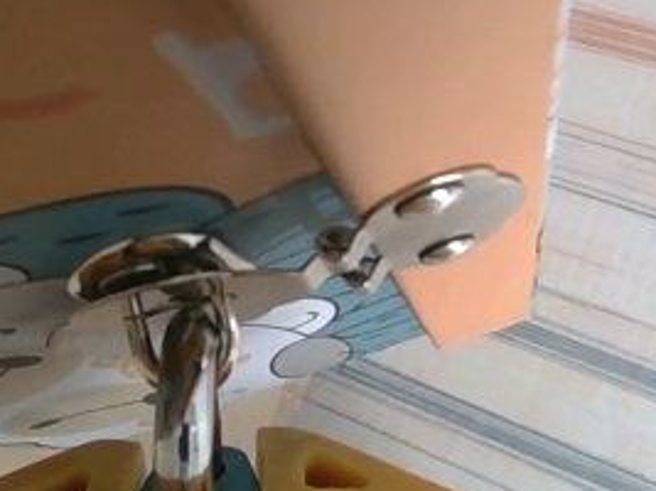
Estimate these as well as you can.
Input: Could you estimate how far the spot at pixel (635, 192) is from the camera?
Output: Around 71.3cm.
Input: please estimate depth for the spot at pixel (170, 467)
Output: Around 7.3cm.
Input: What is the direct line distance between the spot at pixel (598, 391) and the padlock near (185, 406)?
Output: Around 66.2cm.
